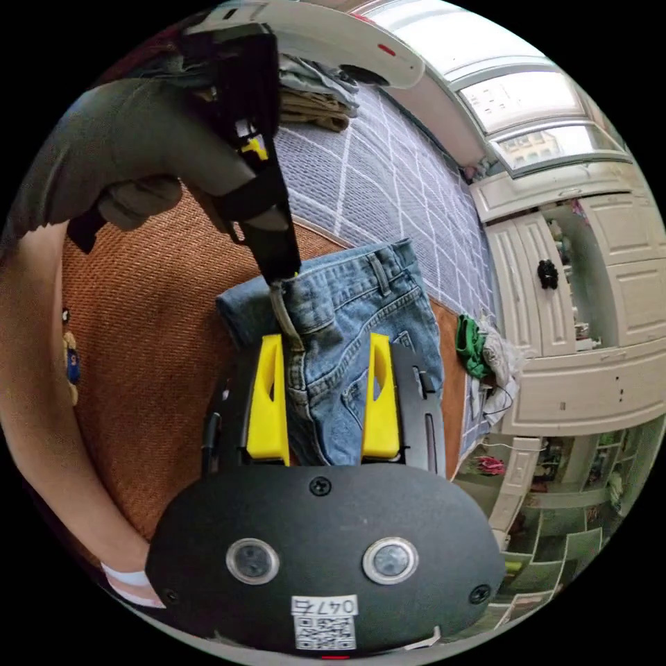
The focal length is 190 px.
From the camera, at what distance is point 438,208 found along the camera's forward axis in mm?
688

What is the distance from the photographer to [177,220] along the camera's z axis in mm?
156

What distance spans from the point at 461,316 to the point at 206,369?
0.756 meters

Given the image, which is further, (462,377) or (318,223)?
(462,377)

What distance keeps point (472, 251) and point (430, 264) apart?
2.398ft

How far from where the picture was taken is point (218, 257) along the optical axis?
191 mm

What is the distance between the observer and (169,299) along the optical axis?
0.519 feet

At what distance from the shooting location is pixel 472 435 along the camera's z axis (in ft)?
2.560

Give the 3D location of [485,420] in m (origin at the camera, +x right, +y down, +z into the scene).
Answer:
(0.871, 0.468, 0.890)

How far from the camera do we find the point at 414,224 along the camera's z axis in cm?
51.5

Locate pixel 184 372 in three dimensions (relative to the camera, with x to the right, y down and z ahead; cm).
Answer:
(-15.8, 3.4, 16.6)

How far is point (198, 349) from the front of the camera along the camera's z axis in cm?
17.7

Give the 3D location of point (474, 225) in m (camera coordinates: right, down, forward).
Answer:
(1.045, -0.863, 1.104)

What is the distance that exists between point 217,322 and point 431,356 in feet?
1.132

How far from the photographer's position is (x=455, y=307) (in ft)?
2.119

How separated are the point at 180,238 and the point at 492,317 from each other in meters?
1.546

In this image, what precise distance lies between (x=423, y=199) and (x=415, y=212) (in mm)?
157

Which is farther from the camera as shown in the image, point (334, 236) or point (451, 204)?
point (451, 204)

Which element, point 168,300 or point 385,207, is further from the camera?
point 385,207

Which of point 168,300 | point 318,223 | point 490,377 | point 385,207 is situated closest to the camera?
point 168,300

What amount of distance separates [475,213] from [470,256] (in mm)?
761

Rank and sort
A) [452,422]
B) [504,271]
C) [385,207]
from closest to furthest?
[385,207], [452,422], [504,271]

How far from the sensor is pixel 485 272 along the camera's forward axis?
1090 mm
